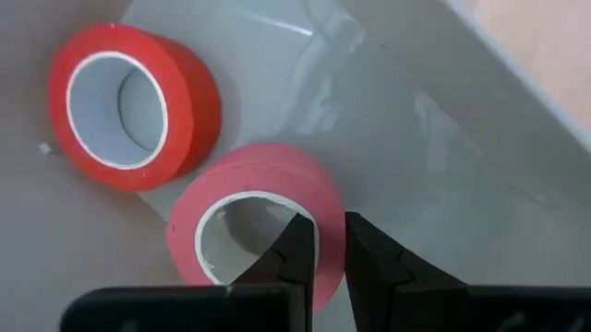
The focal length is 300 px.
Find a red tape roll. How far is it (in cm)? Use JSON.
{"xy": [112, 50], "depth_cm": 10.7}
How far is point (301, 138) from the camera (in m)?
0.129
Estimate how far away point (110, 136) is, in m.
0.130
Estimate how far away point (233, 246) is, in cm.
12.8
